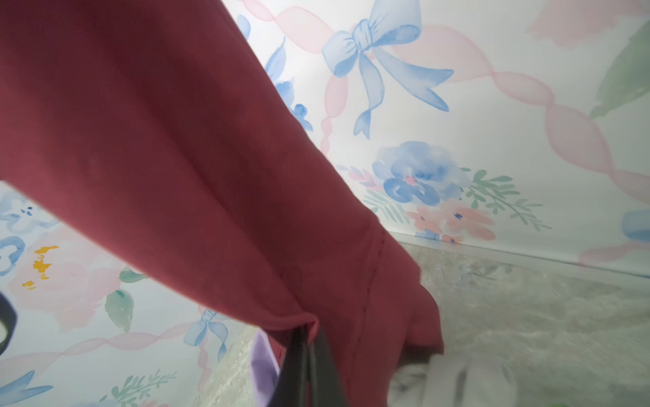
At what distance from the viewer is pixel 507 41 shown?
0.724ft

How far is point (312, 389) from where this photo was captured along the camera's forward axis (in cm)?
6.3

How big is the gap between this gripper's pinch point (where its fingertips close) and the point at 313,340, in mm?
18

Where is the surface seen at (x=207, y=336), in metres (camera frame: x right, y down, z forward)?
(-0.264, 0.330, 0.602)

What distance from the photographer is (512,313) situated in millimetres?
320

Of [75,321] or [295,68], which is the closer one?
[295,68]

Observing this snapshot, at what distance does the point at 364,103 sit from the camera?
1.183 feet

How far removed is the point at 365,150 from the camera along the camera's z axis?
429 millimetres

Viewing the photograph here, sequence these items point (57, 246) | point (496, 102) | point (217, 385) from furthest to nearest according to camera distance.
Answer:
point (217, 385) > point (57, 246) > point (496, 102)

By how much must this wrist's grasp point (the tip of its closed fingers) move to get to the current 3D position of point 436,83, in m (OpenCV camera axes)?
(0.162, -0.190, 0.187)

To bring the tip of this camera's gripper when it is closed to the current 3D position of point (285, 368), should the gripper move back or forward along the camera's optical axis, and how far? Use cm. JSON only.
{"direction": "back", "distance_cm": 2.8}

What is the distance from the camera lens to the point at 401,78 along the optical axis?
302mm

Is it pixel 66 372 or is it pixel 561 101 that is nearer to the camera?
pixel 561 101

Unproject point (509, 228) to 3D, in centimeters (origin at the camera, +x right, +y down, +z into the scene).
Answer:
(32.2, 3.7, 36.0)

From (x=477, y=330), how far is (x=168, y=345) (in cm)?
63.4

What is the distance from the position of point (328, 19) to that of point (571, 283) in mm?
468

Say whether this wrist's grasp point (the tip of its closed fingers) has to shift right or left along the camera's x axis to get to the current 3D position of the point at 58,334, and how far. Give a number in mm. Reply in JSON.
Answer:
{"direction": "left", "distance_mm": 464}

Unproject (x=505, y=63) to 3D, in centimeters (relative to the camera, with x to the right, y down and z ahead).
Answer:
(20.3, -13.4, 23.2)

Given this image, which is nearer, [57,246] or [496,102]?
[496,102]

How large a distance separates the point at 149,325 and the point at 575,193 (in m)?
0.772

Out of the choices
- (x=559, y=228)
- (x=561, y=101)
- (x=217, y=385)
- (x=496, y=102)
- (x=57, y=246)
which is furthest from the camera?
(x=217, y=385)

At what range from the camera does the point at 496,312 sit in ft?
1.085

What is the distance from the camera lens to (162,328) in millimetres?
533

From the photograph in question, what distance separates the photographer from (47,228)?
15.91 inches

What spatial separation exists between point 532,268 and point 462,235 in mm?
105

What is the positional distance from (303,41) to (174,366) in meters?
0.714

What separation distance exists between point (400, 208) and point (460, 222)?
0.364 ft
